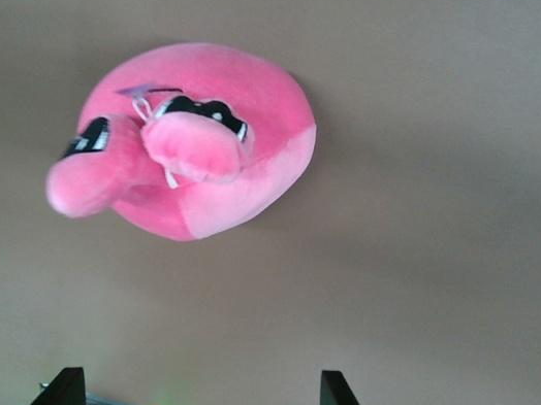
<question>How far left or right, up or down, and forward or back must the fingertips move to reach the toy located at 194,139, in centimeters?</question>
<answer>Left: 0.7 cm, up: 10.0 cm and forward: 3.5 cm.</answer>
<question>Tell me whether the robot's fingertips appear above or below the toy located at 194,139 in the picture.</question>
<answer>Below.</answer>
